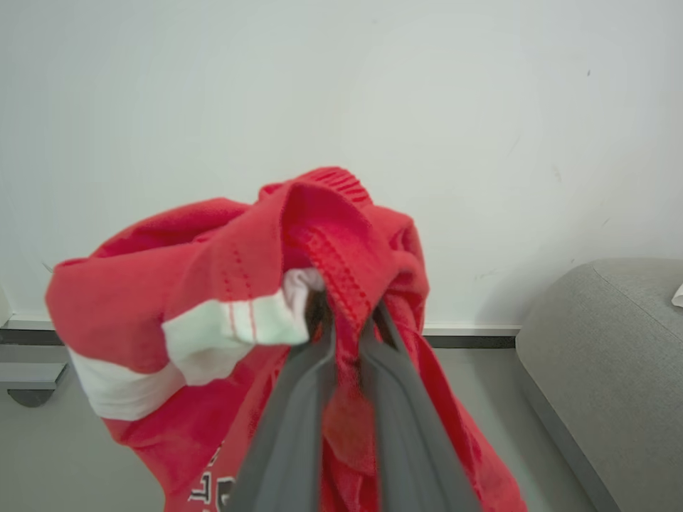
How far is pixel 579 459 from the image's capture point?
1.743 ft

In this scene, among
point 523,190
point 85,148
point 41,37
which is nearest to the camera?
point 41,37

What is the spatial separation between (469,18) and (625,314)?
1.585ft

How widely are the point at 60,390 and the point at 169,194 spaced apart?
0.416m

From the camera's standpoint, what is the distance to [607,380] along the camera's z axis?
485 millimetres

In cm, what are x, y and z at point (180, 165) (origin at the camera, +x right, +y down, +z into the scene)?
(-25.4, -14.3, 54.9)

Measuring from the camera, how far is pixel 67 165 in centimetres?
52.7

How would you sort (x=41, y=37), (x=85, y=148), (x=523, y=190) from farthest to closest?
(x=523, y=190) > (x=85, y=148) > (x=41, y=37)

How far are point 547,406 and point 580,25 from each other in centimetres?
62.1

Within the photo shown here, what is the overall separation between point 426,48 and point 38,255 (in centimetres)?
72.6

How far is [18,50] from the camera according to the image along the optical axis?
1.464 ft

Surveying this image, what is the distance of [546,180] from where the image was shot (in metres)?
0.642

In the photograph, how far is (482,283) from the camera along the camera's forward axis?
75.2cm

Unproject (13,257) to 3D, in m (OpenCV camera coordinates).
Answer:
(-0.579, 0.002, 0.588)

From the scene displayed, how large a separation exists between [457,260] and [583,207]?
0.261 m

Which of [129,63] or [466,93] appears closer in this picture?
[129,63]

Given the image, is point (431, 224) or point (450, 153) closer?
point (450, 153)

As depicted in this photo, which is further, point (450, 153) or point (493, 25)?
point (450, 153)

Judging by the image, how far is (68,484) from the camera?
0.472m

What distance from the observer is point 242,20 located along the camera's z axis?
467mm

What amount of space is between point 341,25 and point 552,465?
803 millimetres

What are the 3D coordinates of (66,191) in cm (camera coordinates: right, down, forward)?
(-44.1, -10.4, 54.5)

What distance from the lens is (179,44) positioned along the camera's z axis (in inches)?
18.52
